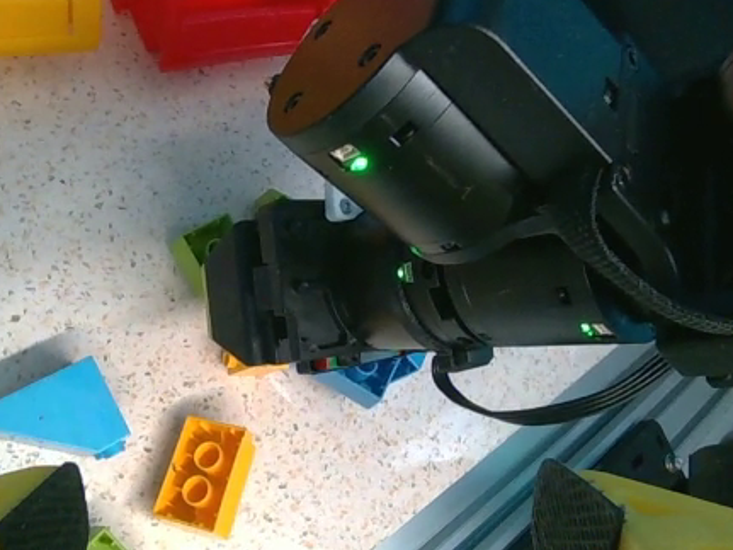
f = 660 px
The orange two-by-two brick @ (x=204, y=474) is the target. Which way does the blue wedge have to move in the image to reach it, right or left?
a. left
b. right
b. right
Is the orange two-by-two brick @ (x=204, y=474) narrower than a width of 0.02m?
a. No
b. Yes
a. No
